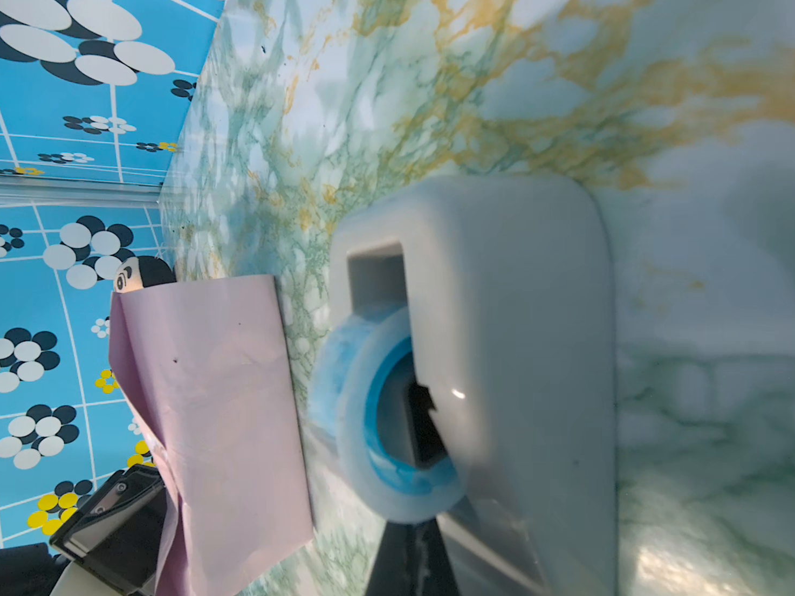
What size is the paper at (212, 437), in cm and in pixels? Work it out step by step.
Actual size ≈ 18.0 cm
Edges: (184, 282), (241, 589)
Apparent size = √((241 − 184)² + (589 − 282)²) = 312 px
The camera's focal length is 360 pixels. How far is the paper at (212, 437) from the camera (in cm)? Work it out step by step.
Depth = focal length × actual size / apparent size = 360 × 18.0 / 312 = 20.8 cm
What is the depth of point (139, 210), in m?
0.770
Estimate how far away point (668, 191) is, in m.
0.077
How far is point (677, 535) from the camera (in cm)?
8.3
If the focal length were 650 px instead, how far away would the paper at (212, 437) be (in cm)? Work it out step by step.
Depth = focal length × actual size / apparent size = 650 × 18.0 / 312 = 37.5 cm
